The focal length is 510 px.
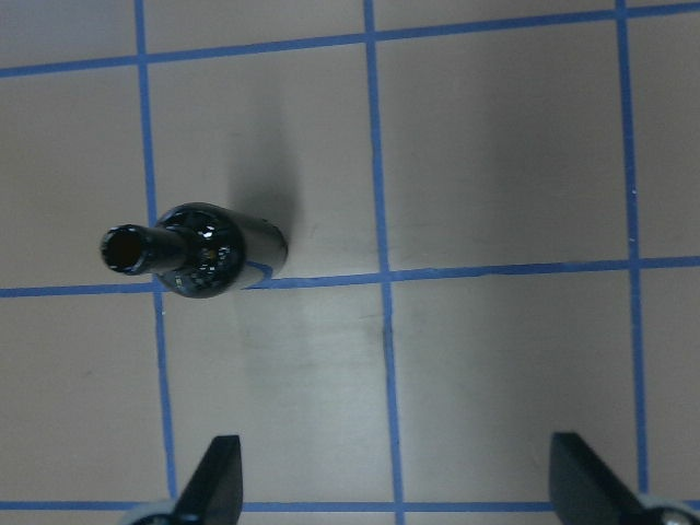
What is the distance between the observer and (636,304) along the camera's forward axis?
1.613ft

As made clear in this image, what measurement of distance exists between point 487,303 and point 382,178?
0.536ft

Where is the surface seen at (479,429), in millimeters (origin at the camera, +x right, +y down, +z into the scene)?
(126, 169, 510)

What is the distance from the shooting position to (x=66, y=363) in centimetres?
55.0

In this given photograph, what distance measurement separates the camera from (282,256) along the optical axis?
1.662 ft

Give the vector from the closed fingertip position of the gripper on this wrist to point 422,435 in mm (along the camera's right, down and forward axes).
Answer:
(57, 119, 356)

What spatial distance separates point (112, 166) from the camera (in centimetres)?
53.7

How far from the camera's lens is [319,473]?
52.7 centimetres

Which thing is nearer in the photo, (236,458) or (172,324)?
(236,458)

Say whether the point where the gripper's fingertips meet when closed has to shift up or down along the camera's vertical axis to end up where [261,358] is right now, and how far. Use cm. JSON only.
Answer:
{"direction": "down", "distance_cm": 4.3}

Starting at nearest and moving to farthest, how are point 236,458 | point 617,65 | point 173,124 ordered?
point 236,458 → point 617,65 → point 173,124

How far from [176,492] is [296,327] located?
0.735ft

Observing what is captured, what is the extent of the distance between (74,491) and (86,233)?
284 millimetres

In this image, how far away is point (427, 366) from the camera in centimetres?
51.3

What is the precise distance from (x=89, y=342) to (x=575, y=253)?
1.690 feet

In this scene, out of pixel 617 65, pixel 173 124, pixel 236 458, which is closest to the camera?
pixel 236 458

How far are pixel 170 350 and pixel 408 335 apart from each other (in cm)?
25.3

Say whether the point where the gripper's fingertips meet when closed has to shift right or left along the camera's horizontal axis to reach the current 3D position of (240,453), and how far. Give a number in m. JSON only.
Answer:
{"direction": "left", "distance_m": 0.045}

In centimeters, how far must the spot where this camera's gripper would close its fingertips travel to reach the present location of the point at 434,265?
35.9

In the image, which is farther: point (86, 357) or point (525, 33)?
point (86, 357)

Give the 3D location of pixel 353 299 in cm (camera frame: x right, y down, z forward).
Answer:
(-0.1, 3.8, 51.8)

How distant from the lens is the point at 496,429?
509mm

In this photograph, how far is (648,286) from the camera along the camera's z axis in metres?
0.490

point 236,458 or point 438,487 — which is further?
point 438,487

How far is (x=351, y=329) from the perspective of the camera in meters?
0.519

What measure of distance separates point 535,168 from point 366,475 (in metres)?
0.353

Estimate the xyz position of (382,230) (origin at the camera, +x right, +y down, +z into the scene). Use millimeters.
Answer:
(28, -32, 512)
